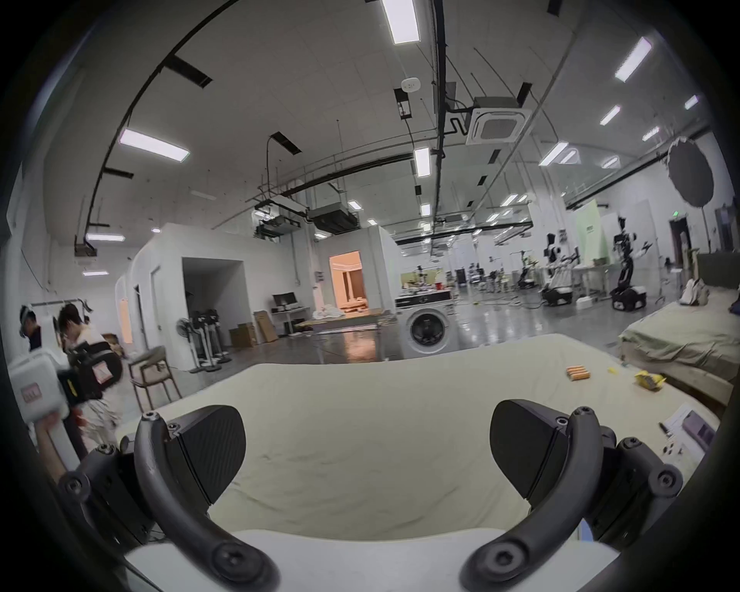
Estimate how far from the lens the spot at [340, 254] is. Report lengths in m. Approximately 7.640 m.
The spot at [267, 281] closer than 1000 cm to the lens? Yes.
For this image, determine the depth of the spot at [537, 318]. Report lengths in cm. Approximately 319.8 cm.
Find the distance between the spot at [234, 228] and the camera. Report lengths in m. Approximately 7.866 m.
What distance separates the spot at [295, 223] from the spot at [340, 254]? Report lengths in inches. Approximately 76.1 in.
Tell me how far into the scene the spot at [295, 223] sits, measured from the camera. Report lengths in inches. Approximately 262.4 in.
